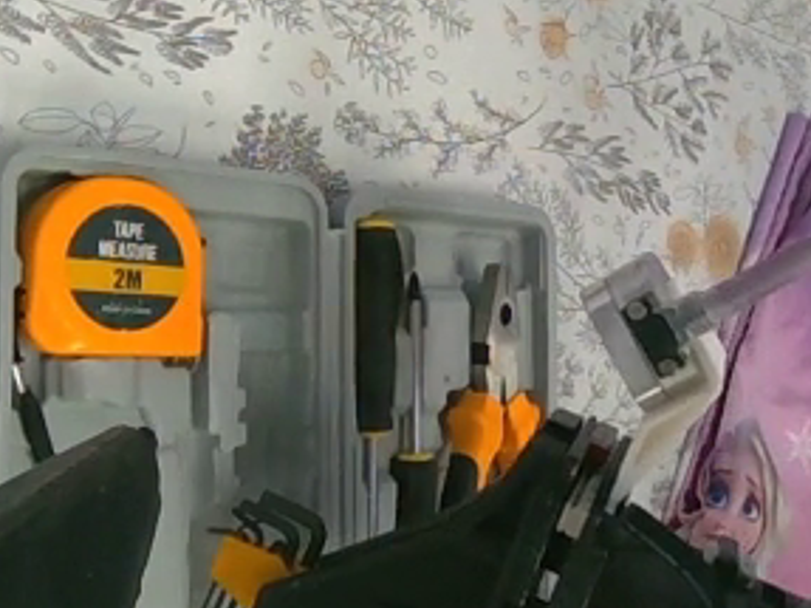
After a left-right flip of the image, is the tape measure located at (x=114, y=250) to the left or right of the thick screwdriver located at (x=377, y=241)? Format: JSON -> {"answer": "right"}
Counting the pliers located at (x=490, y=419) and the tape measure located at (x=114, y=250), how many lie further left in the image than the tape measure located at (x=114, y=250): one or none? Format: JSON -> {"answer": "none"}
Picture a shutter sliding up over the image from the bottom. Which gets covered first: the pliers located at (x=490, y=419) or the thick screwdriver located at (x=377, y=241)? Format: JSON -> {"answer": "the pliers"}
